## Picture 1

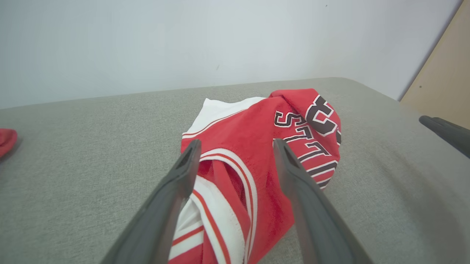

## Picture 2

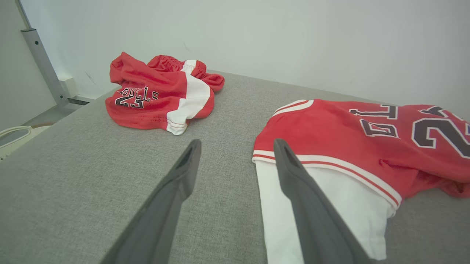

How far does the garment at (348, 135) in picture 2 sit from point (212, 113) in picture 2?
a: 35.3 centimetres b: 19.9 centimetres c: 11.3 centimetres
b
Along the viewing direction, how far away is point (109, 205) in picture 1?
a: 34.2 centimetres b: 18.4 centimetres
b
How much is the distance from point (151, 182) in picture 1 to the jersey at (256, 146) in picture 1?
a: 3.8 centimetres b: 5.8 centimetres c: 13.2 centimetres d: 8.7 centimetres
c
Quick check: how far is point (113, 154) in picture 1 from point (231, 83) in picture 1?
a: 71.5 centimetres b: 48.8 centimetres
b
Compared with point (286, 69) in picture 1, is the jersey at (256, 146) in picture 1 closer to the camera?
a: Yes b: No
a
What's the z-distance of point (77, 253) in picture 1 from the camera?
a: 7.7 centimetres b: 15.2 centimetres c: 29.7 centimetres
b
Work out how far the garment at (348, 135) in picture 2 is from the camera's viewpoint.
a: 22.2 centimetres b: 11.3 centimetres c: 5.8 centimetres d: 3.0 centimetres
a
